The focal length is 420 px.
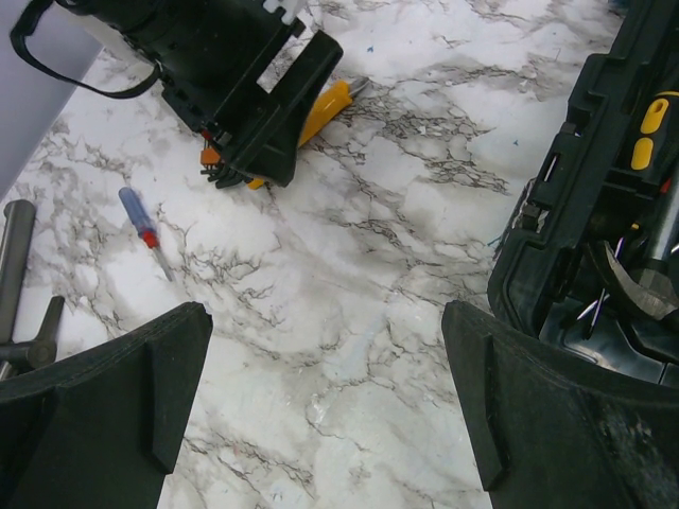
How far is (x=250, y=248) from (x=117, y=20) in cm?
21.4

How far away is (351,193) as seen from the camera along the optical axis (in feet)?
1.181

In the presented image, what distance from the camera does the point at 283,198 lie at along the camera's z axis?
38.3 centimetres

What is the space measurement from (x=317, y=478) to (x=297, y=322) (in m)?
0.118

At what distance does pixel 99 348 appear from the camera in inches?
3.92

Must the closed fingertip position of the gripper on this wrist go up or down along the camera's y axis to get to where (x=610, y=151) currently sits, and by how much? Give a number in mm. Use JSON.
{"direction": "up", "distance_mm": 70}

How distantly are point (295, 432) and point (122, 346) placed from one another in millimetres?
251

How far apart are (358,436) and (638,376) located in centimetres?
18.8

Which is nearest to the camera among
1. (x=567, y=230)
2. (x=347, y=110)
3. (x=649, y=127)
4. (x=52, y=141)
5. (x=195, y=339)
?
(x=195, y=339)

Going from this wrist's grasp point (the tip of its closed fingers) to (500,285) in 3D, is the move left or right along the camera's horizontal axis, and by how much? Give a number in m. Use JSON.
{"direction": "right", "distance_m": 0.081}

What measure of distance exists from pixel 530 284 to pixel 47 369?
18.5cm

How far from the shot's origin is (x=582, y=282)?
0.889 ft

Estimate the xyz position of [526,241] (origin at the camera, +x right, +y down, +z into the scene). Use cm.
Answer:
(8.8, -0.7, 19.8)

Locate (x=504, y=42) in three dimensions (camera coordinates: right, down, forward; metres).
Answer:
(0.136, -0.180, 0.346)

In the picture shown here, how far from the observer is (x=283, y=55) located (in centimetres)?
43.0

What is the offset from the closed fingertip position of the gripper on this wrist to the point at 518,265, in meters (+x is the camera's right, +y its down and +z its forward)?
(0.090, -0.015, 0.049)

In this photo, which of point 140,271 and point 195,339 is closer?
point 195,339

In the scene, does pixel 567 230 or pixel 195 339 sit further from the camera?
pixel 567 230

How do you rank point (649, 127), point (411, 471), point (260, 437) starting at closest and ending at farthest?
1. point (649, 127)
2. point (411, 471)
3. point (260, 437)

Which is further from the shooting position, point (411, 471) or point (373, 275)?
point (373, 275)

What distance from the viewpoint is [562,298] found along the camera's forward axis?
0.896 feet

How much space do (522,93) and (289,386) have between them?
29.9 centimetres

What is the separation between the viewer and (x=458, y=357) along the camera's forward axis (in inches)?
5.26

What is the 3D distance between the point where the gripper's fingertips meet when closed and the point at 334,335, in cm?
18.8

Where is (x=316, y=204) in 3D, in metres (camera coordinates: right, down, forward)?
(-0.023, -0.047, 0.369)

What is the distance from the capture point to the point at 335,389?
0.320 metres

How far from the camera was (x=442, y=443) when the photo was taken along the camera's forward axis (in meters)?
0.285
